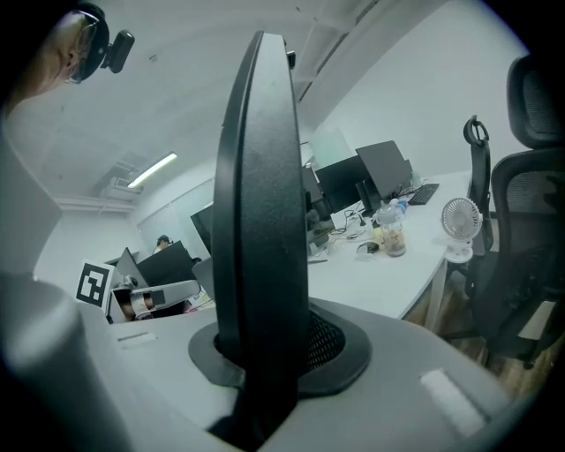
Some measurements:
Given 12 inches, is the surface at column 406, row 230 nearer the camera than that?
Nope.
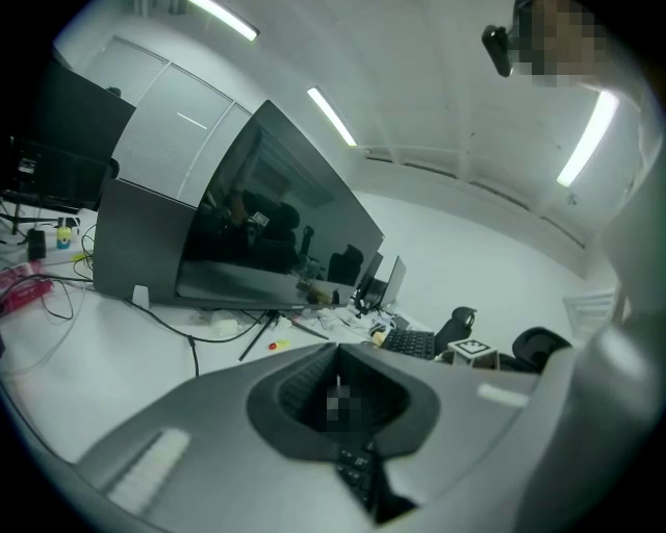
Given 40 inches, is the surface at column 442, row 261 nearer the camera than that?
Nope.
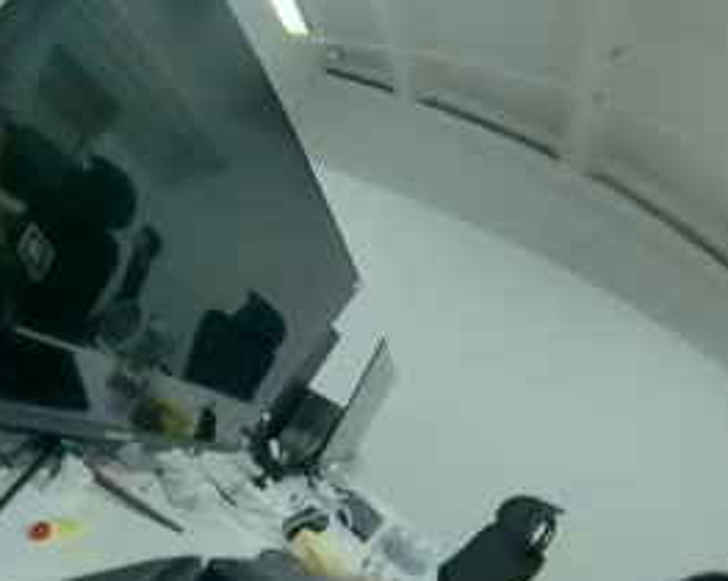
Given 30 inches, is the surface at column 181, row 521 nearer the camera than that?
Yep.
